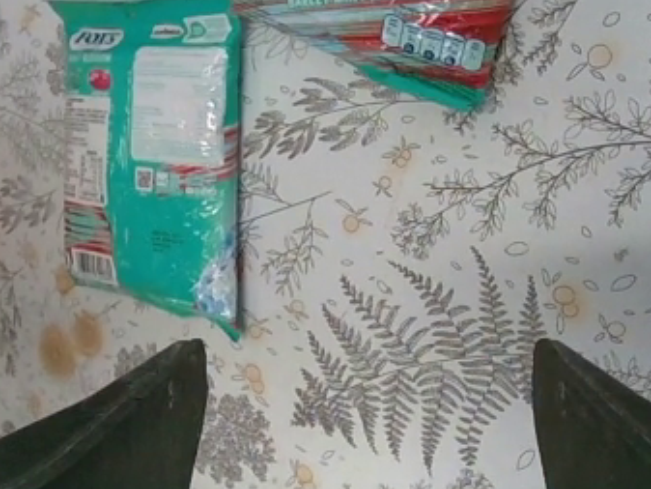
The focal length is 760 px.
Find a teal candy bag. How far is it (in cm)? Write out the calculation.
Location: (151, 188)
Endpoints: (144, 1), (156, 304)
Size in the image = √((156 - 144)² + (304 - 1)²) = 303 px
Actual size ≈ 15.9 cm
Depth = focal length · actual size / size in the image = 760 · 15.9 / 303 = 39.9 cm
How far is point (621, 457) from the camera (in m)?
0.094
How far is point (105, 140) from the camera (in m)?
0.408
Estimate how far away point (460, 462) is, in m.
0.346
